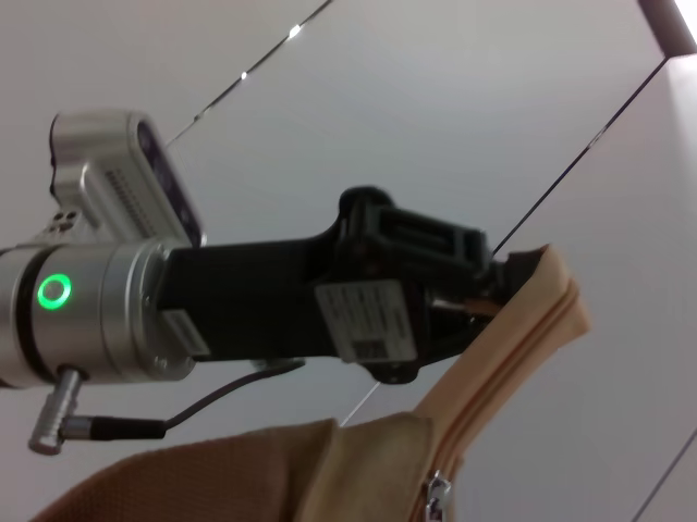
how far away is pixel column 601, row 287 from pixel column 634, row 383
Answer in m. Number only.
Answer:
0.126
Which lies at the greater depth: pixel column 235, row 280 or pixel column 404, row 24?
Answer:
pixel column 404, row 24
Pixel column 62, row 33 is it farther from camera than pixel column 634, row 383?
Answer:
No.
Where along the depth axis is pixel column 559, row 110, counting from the camera in m? Number only.
Answer:
0.921
Depth estimate for pixel column 601, row 287, please. Answer in m. Number only.
Answer:
0.859
Pixel column 637, row 227 — depth in m? Number only.
Answer:
0.888
Estimate, in the real 3D scene, the distance from pixel column 637, row 227 to pixel column 559, row 110. Answer in m. Number only.
Answer:
0.193
